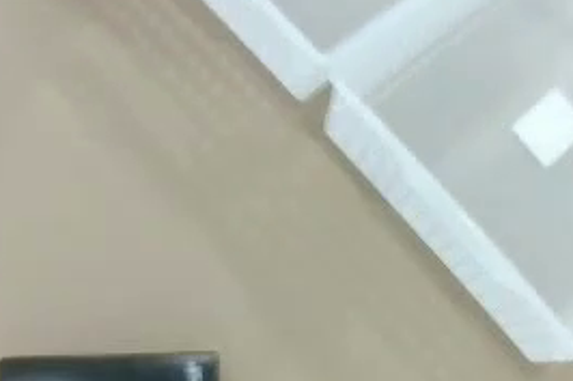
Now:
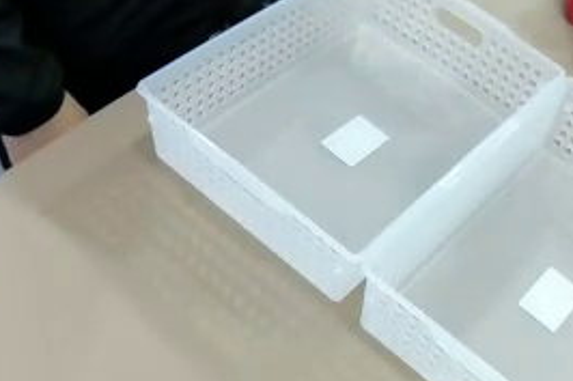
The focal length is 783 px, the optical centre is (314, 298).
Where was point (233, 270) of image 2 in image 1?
[183, 51]
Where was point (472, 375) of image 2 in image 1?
[443, 217]
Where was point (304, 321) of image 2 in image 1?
[259, 120]
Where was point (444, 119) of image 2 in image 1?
out of view
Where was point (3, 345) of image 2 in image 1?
out of view
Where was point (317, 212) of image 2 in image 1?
out of view
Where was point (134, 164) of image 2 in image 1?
out of view
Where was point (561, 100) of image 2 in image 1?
out of view
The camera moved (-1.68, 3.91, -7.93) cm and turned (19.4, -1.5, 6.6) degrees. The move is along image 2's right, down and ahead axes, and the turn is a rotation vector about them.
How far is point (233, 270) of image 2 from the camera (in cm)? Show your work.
In image 1: (183, 51)
Lens distortion: too large to triangulate
Estimated depth ~ 56.3 cm
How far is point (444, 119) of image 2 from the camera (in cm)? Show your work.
In image 1: out of view, so can't triangulate
Estimated depth ~ 67.3 cm
